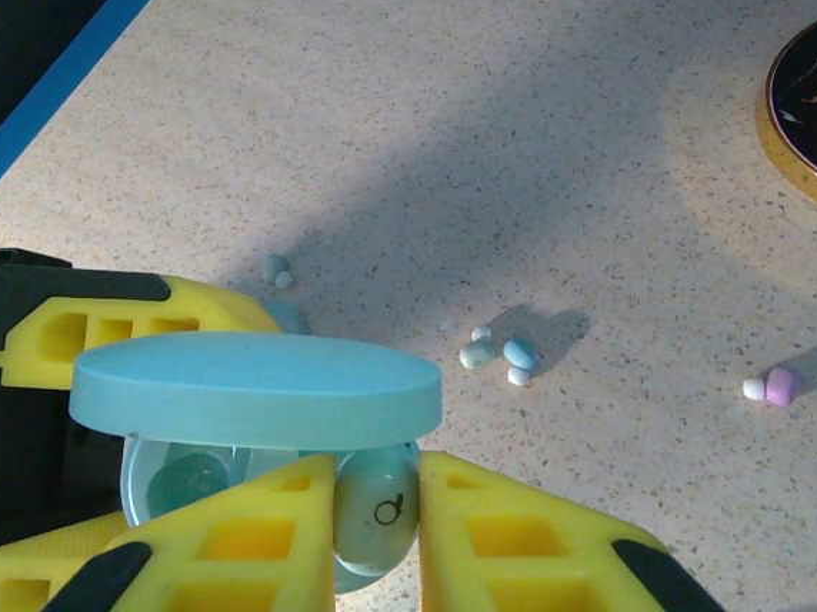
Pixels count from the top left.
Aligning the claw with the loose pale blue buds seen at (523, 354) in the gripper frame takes 87 mm to the right and 113 mm down.
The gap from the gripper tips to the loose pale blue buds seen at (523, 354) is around 249 mm.
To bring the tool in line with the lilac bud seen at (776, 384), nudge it right.
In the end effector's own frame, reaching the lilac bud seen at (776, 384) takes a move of 208 mm to the right, 105 mm down and 164 mm forward.
